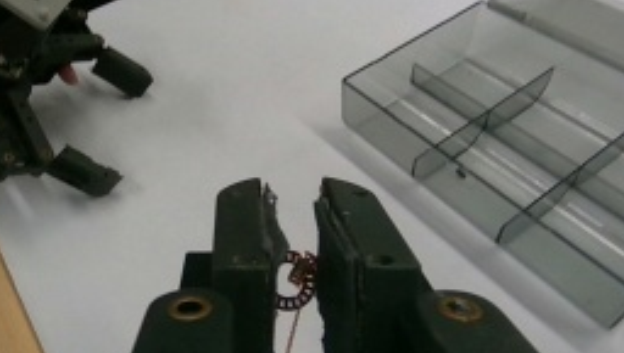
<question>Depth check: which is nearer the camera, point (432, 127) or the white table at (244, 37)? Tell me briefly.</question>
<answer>Point (432, 127), it seems.</answer>
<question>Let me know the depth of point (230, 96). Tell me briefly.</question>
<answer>Looks like 38.6 cm.</answer>
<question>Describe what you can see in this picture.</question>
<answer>Your dark gripper fingers are around a small copper-coloured ring-like object above a white surface, with a clear divided plastic box on the right and another black robotic gripper at the upper left.</answer>
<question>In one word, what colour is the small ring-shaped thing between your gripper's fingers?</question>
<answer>Copper</answer>
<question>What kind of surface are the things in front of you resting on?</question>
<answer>A plain white tabletop</answer>
